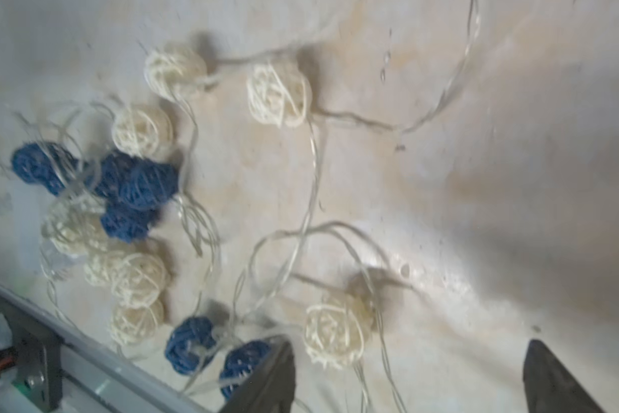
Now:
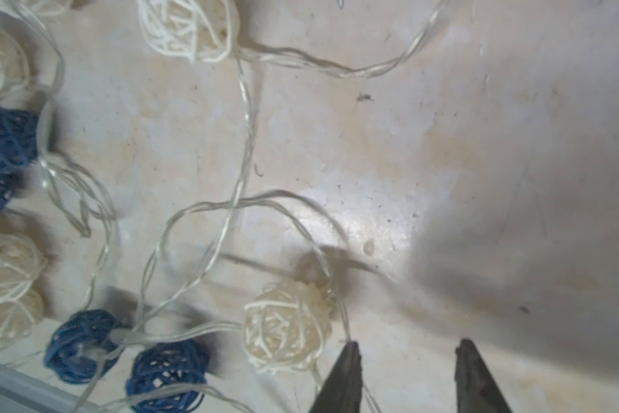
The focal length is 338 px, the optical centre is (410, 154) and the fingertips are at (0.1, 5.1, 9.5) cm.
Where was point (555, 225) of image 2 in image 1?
[558, 252]
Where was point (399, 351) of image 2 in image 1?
[430, 363]
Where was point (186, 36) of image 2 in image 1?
[277, 110]
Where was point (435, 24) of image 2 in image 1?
[450, 90]
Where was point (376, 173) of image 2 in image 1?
[410, 208]
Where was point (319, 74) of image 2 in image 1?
[367, 131]
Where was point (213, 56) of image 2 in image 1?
[293, 121]
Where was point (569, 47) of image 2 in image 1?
[558, 104]
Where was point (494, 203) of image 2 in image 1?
[505, 232]
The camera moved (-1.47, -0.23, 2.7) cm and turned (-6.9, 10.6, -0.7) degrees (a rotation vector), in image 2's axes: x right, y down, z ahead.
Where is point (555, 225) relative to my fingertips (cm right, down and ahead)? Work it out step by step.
Match in image 1: (558, 252)
Lens distortion: small
With the camera's turn undone = (558, 252) rotated by (6.9, -10.6, 0.7) degrees = (485, 206)
Shift in x = 485 - 555 = -70 px
Pixels from centre = 485 - 410 = 75 px
Depth = (focal length * move right - pixels from centre * move ahead) / shift = (338 * (-1.47) - 75 * 2.7) / (-70) = (-496.86 - 202.5) / (-70) = -699.36 / (-70) = 10.0 cm
Right of the camera: about 4.3 cm
Down from the camera: about 1.9 cm
Offset = (right, down, depth) - fingertips = (4.3, 1.9, 10.0) - (0.1, 5.1, 9.5) = (4.2, -3.2, 0.5) cm
Between the fingers? no
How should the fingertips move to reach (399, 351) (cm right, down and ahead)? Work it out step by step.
Match in image 1: (430, 363)
Lens distortion: small
With the camera's turn undone = (430, 363) rotated by (6.9, -10.6, 0.7) degrees = (366, 311)
Shift in y = 311 - 351 = -40 px
Pixels from centre = 311 - 154 = 157 px
Depth = (focal length * move down - pixels from centre * move ahead) / shift = (338 * (-0.23) - 157 * 2.7) / (-40) = (-77.74 - 423.9) / (-40) = -501.64 / (-40) = 12.5 cm
Right of the camera: about -0.4 cm
Down from the camera: about 6.7 cm
Offset = (right, down, depth) - fingertips = (-0.4, 6.7, 12.5) - (0.1, 5.1, 9.5) = (-0.5, 1.6, 3.0) cm
Between the fingers? no
